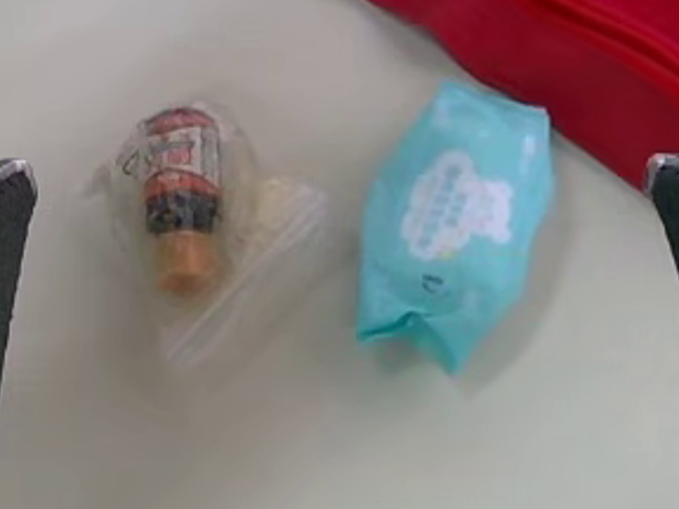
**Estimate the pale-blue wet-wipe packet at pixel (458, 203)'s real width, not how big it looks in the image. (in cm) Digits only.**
5.2

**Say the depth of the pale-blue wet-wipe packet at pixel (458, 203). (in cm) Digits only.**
28.5

